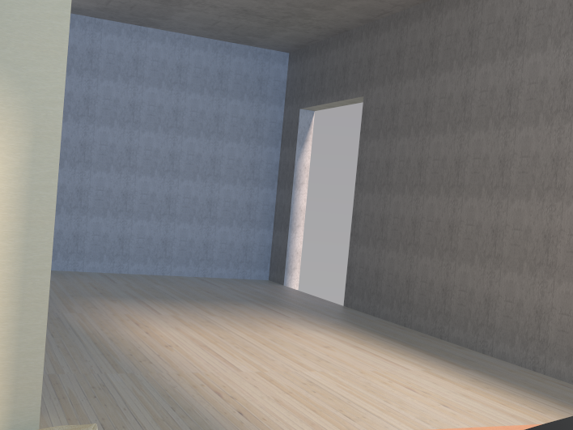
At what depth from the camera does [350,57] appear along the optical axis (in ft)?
24.1

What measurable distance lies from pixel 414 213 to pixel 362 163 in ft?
3.39

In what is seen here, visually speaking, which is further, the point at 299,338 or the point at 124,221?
the point at 124,221

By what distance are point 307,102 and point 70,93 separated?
261 cm

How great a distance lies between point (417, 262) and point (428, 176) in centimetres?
72

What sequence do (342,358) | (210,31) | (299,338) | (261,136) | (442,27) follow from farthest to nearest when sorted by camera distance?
(261,136), (210,31), (442,27), (299,338), (342,358)

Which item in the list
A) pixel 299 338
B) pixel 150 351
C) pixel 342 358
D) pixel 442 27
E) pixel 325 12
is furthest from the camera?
pixel 325 12

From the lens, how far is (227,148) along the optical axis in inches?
334

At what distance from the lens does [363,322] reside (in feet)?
20.1

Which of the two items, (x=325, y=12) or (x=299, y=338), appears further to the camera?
(x=325, y=12)

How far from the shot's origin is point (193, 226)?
27.4ft

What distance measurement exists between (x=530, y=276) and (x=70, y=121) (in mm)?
5103

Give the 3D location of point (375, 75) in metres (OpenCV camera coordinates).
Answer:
(0.84, -1.32, 6.88)

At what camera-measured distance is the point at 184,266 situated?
27.3ft

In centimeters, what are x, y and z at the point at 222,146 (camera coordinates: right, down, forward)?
(-75, -81, 845)

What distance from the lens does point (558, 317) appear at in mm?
4590

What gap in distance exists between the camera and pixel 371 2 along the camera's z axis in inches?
251

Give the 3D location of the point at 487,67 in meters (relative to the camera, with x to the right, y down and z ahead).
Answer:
(1.49, -1.09, 5.42)

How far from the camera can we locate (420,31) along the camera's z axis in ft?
20.5

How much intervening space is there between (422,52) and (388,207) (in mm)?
1368

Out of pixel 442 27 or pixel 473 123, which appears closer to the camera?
pixel 473 123

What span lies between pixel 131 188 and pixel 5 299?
5.51 meters

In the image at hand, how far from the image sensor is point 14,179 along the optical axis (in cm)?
259
